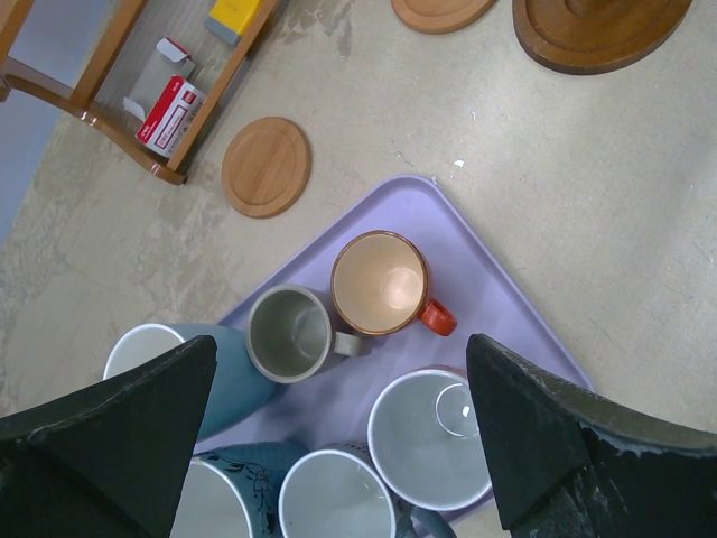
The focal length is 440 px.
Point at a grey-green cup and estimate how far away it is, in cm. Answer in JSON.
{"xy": [295, 342], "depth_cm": 33.8}
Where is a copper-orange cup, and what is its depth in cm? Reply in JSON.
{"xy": [379, 275], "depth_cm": 31.0}
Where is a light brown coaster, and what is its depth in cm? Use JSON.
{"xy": [267, 157], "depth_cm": 37.8}
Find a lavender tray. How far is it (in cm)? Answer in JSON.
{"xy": [317, 411], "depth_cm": 33.6}
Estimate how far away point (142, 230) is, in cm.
43.5
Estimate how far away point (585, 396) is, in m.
0.093
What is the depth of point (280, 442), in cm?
32.4
